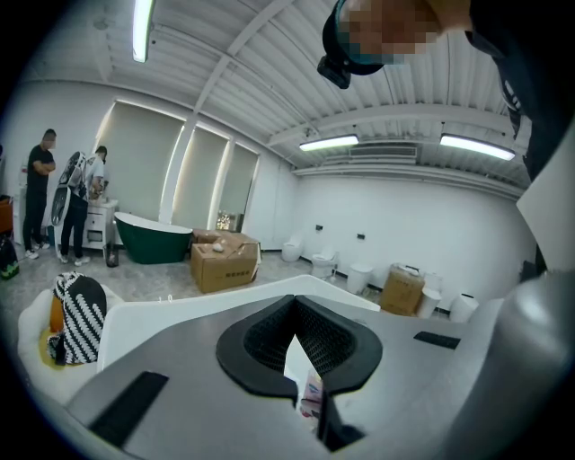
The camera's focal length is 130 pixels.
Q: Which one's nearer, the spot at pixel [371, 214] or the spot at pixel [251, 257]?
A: The spot at pixel [251, 257] is closest.
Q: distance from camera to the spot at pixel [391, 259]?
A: Its depth is about 2.31 metres.
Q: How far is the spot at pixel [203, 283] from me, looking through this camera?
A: Maybe 1.31 metres.
